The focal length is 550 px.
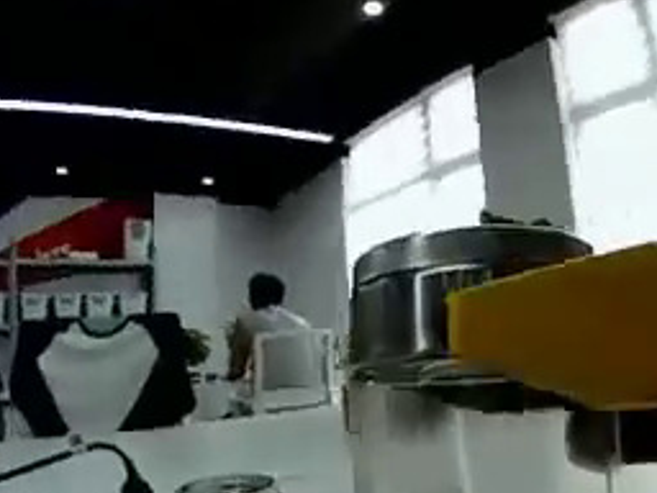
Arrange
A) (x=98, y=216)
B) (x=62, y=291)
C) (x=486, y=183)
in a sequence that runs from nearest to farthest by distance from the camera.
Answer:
(x=486, y=183) → (x=62, y=291) → (x=98, y=216)

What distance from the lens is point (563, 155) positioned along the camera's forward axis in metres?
2.617

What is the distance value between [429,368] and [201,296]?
208.95 inches

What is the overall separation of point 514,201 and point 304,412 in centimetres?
213.8

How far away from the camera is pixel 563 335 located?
6.6cm

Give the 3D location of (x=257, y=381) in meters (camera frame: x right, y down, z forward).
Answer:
(-0.361, 0.629, 2.543)

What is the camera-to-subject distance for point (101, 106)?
11.487 feet

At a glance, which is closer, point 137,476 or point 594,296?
point 594,296

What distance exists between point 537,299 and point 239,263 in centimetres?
557.2

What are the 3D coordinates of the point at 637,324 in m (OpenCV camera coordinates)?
(0.041, 0.010, 0.063)

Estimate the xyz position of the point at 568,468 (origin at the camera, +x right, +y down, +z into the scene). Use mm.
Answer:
(38, 37, 76)

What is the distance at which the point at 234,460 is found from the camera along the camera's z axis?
27.29 inches

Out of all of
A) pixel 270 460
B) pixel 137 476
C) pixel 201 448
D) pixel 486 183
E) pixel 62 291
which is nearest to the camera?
pixel 137 476

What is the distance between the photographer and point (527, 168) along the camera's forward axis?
2.842 meters

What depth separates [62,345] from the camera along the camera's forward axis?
1170mm

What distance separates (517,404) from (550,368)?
0.015m

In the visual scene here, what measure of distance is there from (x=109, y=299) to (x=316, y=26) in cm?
303.6

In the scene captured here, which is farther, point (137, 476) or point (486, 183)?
point (486, 183)

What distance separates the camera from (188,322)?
506.7cm

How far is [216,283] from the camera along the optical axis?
5342 mm

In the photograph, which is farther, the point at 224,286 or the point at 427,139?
the point at 224,286

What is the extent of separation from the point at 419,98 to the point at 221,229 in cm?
264.4

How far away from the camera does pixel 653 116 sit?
2181 mm
